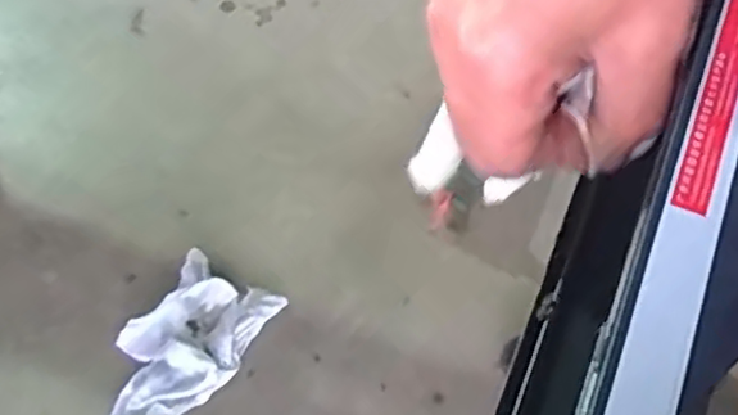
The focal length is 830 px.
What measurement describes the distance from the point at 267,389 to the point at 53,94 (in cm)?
64.3

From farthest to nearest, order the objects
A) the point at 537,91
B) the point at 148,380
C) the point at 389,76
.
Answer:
the point at 389,76, the point at 148,380, the point at 537,91

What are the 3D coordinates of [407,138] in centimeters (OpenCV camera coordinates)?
(6.2, -11.1, 132.3)

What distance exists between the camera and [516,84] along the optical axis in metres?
0.245

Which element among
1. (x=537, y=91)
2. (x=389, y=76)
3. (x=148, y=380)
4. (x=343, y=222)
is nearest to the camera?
(x=537, y=91)

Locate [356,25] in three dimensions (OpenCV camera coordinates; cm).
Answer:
(-2.1, -30.8, 140.3)

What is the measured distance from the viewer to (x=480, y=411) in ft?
3.501

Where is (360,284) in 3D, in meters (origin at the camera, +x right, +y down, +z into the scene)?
(-0.012, 0.108, 1.171)

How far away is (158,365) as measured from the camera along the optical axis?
109.7 centimetres

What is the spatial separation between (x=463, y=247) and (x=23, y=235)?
0.642m

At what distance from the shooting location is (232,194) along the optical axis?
4.112 ft

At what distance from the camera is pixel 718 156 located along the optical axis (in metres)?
0.223

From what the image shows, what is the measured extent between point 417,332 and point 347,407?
0.138 meters

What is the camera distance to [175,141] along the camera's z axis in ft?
4.328

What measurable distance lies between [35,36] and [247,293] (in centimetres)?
67.1

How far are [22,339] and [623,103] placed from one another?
44.03 inches

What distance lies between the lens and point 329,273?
1181 millimetres

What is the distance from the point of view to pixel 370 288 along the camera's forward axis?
1.167 m

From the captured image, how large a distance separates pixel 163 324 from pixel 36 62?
58.8 centimetres

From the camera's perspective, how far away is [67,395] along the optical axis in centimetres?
112.3

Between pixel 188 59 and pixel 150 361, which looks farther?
pixel 188 59

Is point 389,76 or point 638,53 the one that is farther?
point 389,76

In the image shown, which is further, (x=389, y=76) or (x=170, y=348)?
(x=389, y=76)
